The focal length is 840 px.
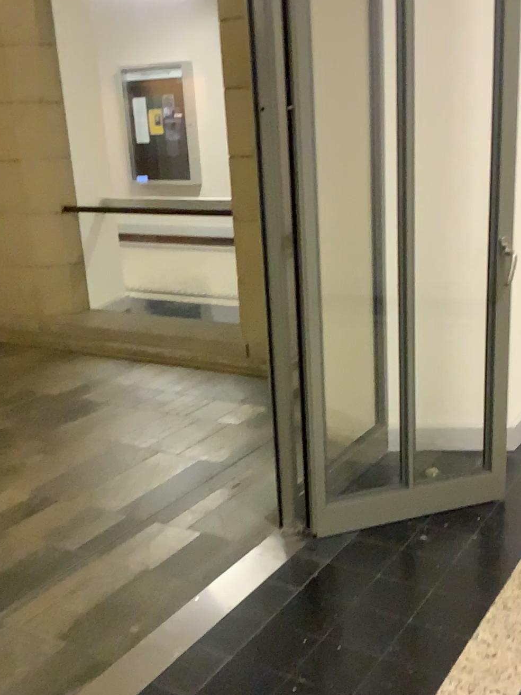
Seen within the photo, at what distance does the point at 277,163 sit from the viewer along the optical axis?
9.35 feet

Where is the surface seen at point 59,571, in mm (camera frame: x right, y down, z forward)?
(-732, 818, 3089)

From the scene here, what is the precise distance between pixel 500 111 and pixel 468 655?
5.95 feet

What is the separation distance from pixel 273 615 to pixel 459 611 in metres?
0.60

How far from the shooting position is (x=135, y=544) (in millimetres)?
3256

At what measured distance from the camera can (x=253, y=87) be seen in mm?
2818

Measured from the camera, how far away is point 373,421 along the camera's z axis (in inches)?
152

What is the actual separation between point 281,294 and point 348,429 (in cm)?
112

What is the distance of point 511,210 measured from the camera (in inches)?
119

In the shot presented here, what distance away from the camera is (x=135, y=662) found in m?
2.52

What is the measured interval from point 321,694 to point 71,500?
172 centimetres

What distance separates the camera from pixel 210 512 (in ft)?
11.5

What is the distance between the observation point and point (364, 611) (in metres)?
2.69

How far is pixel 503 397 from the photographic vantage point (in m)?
3.26

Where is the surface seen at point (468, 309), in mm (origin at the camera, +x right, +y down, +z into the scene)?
(932, -168, 3740)

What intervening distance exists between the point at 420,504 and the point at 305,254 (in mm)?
1108

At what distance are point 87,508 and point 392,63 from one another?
7.27 feet

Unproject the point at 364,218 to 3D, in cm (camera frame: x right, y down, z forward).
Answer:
(45, -56, 365)
